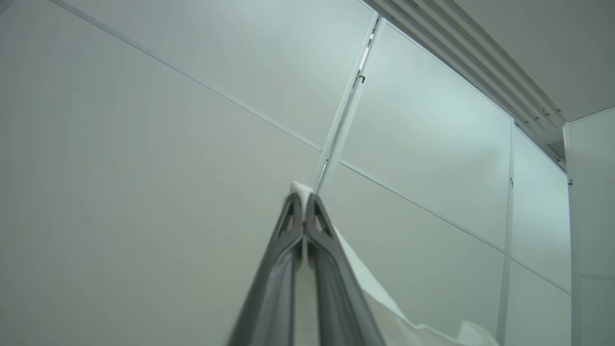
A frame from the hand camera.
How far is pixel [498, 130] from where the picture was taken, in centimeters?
Approximately 100.6 centimeters.
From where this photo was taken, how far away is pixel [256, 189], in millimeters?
Approximately 682 millimeters.
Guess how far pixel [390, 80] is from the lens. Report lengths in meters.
Approximately 0.866 meters.
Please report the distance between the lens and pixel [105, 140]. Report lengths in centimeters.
Approximately 54.9 centimeters.
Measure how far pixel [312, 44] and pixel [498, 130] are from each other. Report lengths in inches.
Approximately 34.8 inches.
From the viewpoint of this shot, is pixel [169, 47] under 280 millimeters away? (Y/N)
N.
